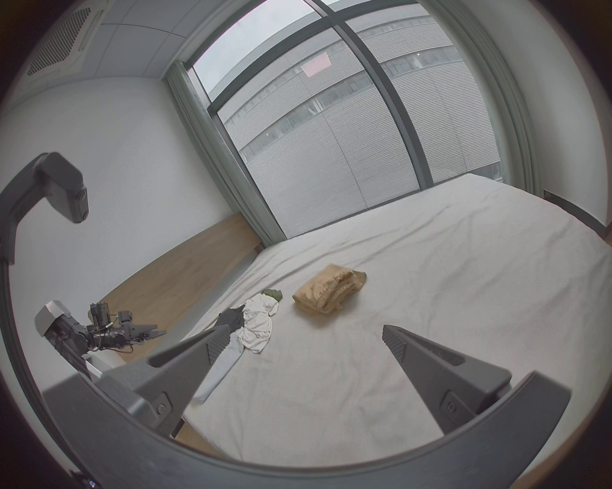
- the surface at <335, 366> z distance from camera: 34.7 centimeters
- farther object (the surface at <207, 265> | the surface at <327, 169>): The surface at <327, 169>
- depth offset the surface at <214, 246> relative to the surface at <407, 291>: 82.3 centimeters
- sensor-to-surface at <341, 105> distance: 104.3 centimeters
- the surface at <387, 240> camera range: 71.3 centimeters
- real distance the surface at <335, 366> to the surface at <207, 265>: 114.6 centimeters
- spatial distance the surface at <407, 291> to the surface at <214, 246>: 133.0 centimeters
